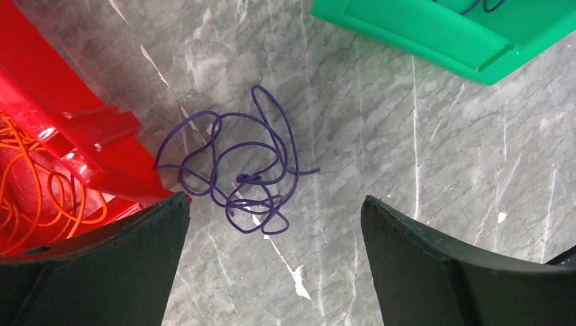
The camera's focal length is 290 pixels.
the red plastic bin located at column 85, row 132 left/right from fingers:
0.071 metres to the left
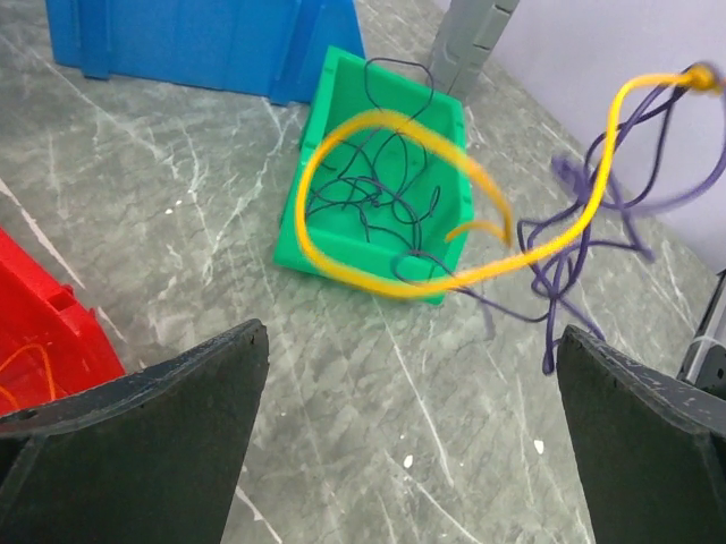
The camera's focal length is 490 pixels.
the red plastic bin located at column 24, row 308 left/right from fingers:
0.164 metres to the left
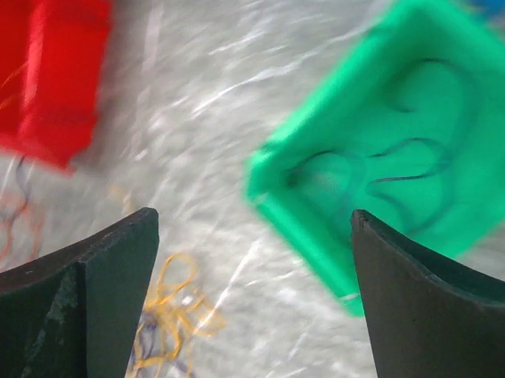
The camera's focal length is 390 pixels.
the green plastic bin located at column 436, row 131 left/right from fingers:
0.125 metres to the right
